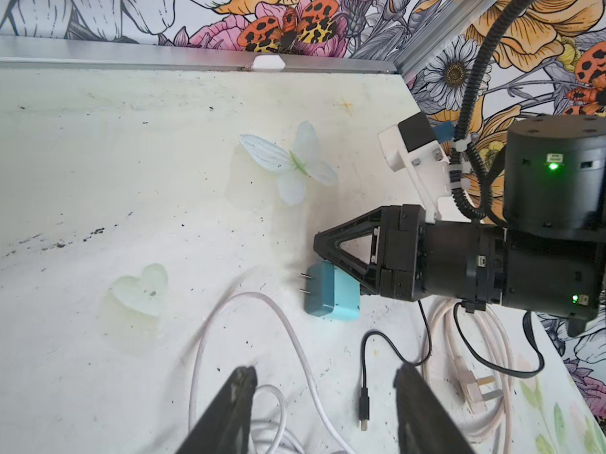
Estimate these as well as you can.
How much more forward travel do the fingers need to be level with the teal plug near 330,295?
About 0.151 m.
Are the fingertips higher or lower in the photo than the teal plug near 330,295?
Lower.
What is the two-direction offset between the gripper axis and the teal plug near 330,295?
0.006 m right; 0.102 m down.
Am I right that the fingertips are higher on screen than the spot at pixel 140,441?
Yes.
